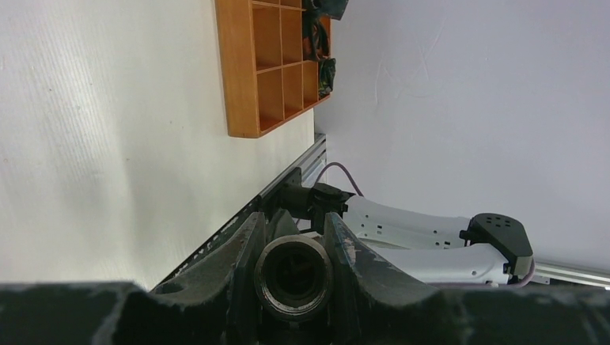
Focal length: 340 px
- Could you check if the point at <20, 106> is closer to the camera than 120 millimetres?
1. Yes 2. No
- 2
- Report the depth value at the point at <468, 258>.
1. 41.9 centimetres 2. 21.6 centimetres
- 1
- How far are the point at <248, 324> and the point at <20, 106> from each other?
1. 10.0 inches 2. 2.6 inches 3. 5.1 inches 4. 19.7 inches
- 1
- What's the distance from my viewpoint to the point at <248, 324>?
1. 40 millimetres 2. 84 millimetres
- 2
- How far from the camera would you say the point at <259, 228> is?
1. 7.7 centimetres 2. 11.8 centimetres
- 2
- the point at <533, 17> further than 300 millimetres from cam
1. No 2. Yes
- 2
